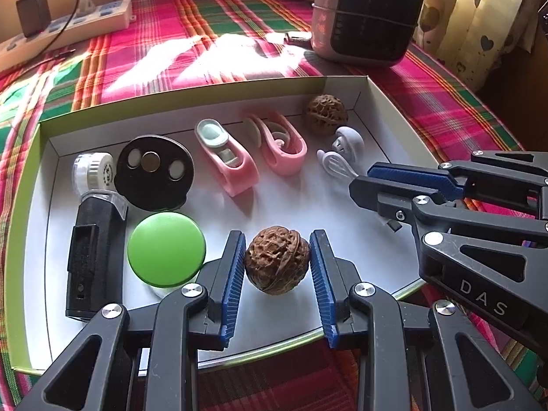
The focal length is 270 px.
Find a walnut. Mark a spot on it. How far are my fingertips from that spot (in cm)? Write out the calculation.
Where the fingertips would meet: at (276, 239), depth ≈ 13.1 cm
Walnut: at (277, 260), depth ≈ 10.6 cm
Ahead = object depth - fingertip depth = 10.6 - 13.1 = -2.5 cm
Right of the fingertips ≈ 0.0 cm
Down from the fingertips ≈ 0.2 cm
Distance = √(ahead² + right² + down²) = √((-2.5)² + 0.0² + 0.2²) = 2.5 cm
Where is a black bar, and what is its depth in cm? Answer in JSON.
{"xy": [90, 252], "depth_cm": 9.7}
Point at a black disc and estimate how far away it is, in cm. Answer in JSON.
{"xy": [154, 172], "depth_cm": 13.3}
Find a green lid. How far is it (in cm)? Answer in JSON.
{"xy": [167, 248], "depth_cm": 9.8}
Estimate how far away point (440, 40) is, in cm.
39.0
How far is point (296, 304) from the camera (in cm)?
12.1
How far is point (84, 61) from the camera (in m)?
0.23
